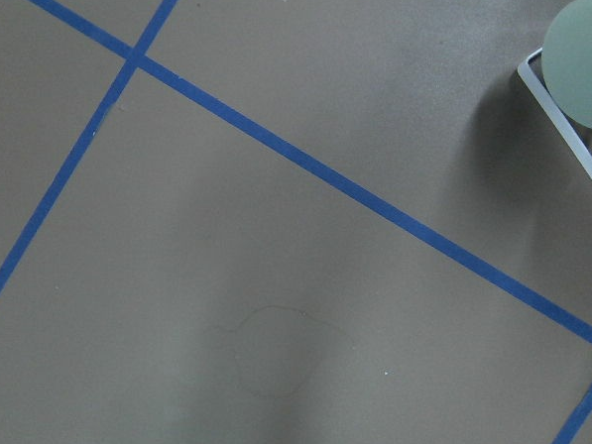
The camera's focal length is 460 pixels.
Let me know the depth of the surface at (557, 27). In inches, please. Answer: 9.8in
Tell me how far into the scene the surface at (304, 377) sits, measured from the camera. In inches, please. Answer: 12.8in
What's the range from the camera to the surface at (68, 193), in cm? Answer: 33.8cm
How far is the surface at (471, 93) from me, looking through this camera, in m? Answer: 0.316m
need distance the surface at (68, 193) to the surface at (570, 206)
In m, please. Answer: 0.355m
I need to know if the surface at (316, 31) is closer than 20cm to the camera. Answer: No
